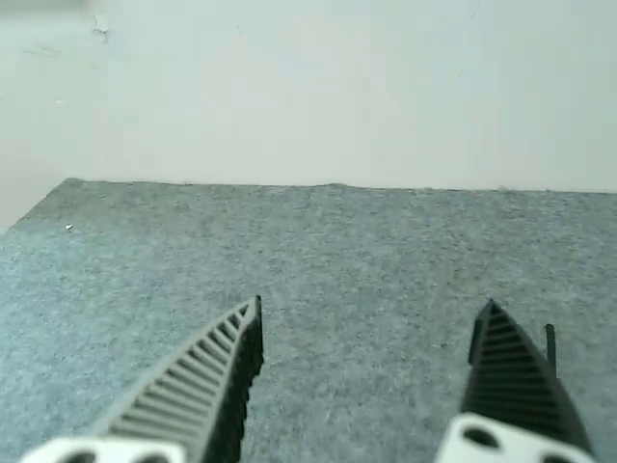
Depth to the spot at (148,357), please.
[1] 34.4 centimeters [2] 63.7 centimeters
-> 1
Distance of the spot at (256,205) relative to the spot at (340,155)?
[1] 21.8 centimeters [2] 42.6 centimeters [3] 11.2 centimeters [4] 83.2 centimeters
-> 3
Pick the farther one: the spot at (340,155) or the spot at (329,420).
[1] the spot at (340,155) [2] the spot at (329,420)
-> 1
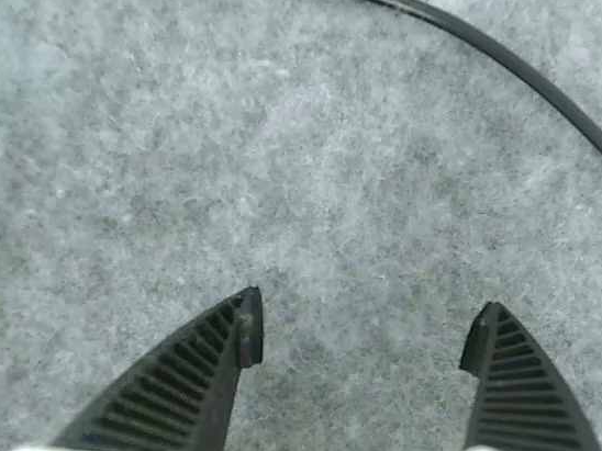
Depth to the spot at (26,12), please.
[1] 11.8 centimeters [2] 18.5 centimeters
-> 1
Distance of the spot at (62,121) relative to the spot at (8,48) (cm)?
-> 2.0 centimeters
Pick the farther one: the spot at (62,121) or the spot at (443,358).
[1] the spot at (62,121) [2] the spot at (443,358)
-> 2
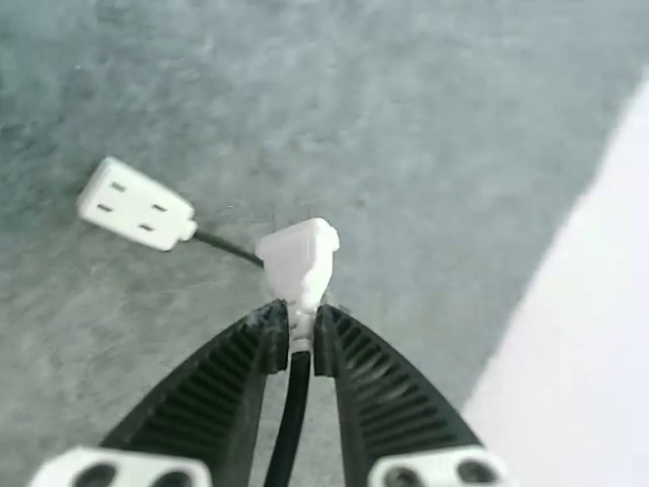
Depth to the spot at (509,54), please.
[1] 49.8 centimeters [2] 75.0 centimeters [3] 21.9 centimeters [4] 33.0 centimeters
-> 4
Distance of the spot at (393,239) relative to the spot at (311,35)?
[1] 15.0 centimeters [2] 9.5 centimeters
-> 1
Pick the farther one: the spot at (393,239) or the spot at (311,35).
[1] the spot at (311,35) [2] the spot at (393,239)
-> 2
